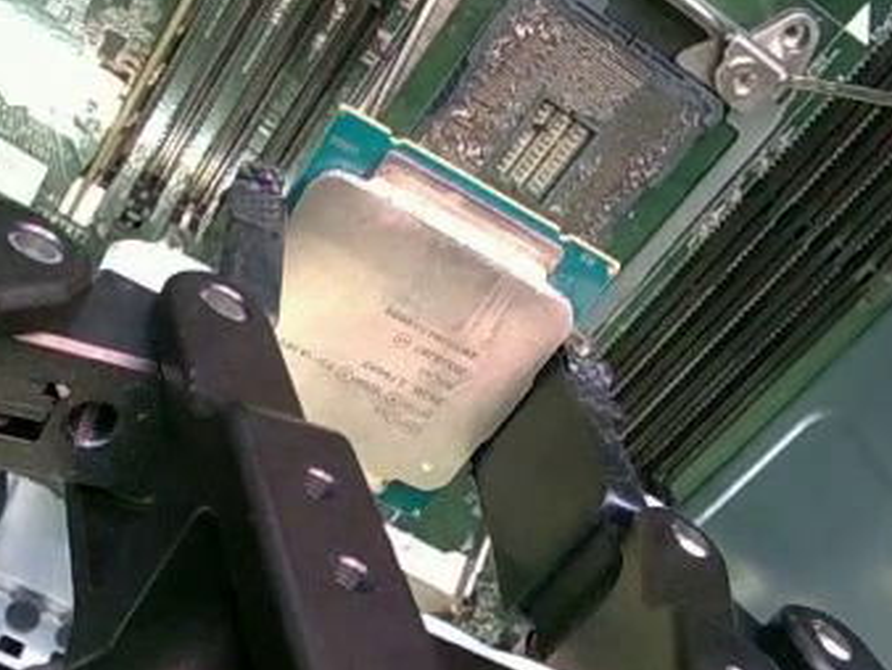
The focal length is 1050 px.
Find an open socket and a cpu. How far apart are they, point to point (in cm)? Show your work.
Open socket: at (587, 80), depth ≈ 21.5 cm
Cpu: at (415, 375), depth ≈ 15.0 cm
Offset in the image plane ≈ 7.4 cm
Depth offset = 21.5 - 15.0 = 6.5 cm
Total distance = sqrt(offset in the image plane^2 + depth offset^2) = sqrt(7.4^2 + 6.5^2) = 9.8 cm
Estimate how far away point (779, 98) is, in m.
0.215
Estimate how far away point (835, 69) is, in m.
0.213
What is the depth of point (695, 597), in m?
0.109
